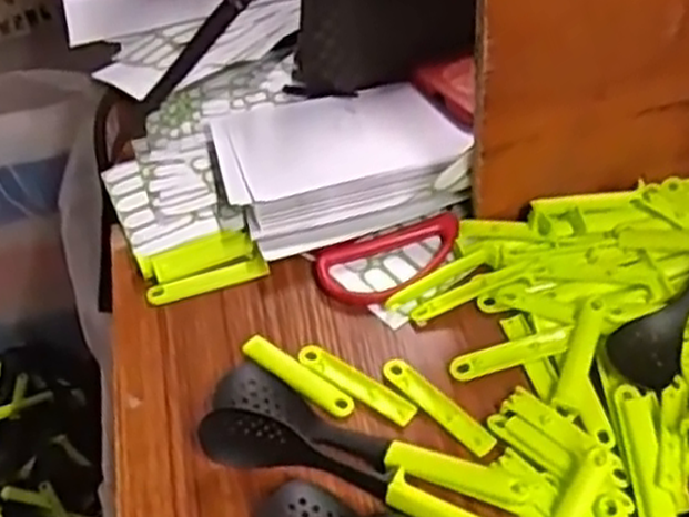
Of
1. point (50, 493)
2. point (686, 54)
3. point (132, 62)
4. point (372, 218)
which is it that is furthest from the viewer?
point (50, 493)

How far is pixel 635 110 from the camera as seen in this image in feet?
1.732

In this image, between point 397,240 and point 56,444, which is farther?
point 56,444

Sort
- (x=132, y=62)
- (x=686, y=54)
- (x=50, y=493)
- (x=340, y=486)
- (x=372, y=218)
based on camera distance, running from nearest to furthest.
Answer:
1. (x=340, y=486)
2. (x=686, y=54)
3. (x=372, y=218)
4. (x=132, y=62)
5. (x=50, y=493)

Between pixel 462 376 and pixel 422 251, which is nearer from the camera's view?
pixel 462 376

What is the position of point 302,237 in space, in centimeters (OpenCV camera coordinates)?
(-2.7, -1.3, 55.8)

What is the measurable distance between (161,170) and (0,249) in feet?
1.956

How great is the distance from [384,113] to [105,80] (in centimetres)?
23.9

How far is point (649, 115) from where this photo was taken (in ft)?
1.747

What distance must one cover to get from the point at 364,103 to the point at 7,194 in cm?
60.5

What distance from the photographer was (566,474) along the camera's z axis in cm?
44.5

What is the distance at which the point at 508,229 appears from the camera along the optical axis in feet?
1.818

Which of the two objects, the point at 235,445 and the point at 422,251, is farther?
the point at 422,251

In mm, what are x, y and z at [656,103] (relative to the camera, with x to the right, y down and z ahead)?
(190, -94, 527)

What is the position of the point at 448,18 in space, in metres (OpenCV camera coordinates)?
(0.075, -0.172, 0.627)

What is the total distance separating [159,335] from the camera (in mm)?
536

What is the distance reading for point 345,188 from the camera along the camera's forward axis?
568 mm

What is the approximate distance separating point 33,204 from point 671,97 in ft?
2.613

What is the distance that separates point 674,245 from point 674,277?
0.023 meters

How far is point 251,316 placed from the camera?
0.534 metres

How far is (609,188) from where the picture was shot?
570 millimetres

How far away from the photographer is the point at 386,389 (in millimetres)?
493

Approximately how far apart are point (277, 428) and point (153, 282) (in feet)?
0.483
